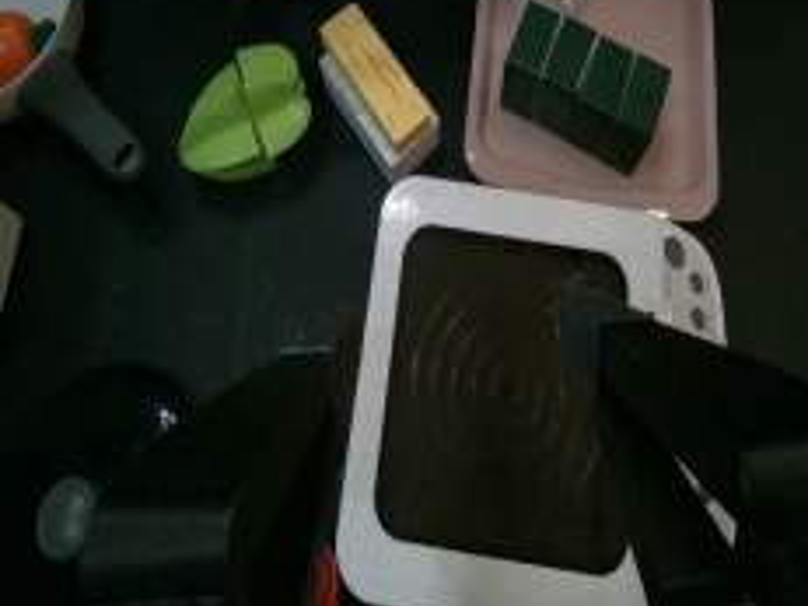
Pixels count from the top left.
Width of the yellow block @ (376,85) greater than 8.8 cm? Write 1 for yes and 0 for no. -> 0
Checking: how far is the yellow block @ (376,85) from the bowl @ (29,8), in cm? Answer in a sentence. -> Going straight from the yellow block @ (376,85) to the bowl @ (29,8) covers 24.7 cm.
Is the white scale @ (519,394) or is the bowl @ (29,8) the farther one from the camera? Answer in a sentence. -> Of the pair the white scale @ (519,394) and the bowl @ (29,8), the one farther out is the bowl.
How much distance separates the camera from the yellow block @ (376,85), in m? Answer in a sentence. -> The depth of the yellow block @ (376,85) is 0.313 m.
